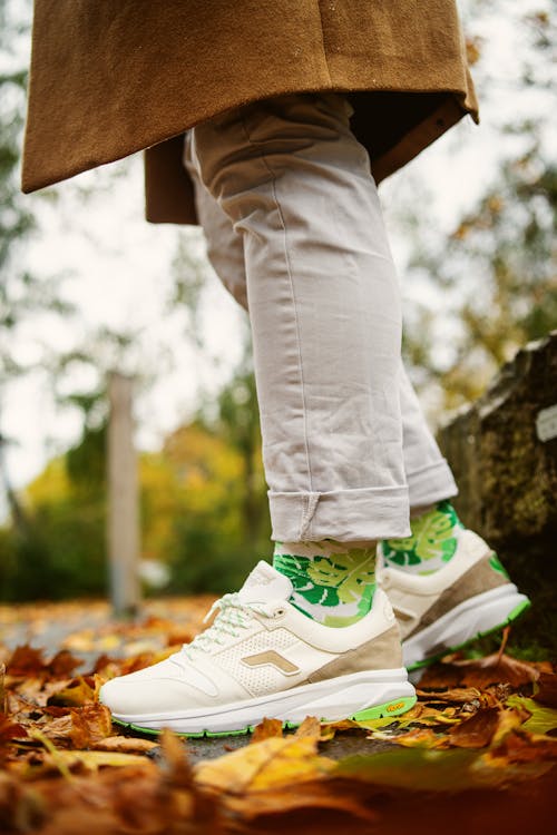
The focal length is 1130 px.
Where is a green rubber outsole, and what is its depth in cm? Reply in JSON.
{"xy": [248, 729], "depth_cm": 104.1}
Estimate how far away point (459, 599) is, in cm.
126.0
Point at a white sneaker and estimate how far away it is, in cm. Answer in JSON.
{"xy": [267, 667], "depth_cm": 105.6}
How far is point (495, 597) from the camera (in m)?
1.252
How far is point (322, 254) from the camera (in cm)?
107.3
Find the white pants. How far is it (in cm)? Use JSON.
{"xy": [315, 317], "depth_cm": 106.4}
